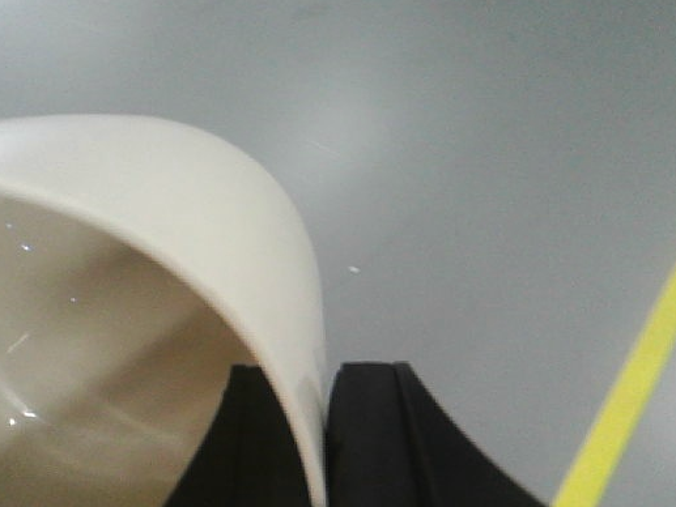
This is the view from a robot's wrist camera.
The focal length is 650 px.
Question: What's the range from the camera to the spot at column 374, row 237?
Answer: 1.35 m

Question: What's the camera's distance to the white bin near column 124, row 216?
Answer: 0.09 m

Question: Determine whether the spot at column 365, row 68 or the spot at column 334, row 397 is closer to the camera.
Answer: The spot at column 334, row 397

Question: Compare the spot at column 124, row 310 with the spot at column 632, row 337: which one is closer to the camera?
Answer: The spot at column 124, row 310

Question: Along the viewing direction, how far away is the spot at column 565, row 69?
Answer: 1.70 m

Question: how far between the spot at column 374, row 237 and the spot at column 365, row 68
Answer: 0.57 m

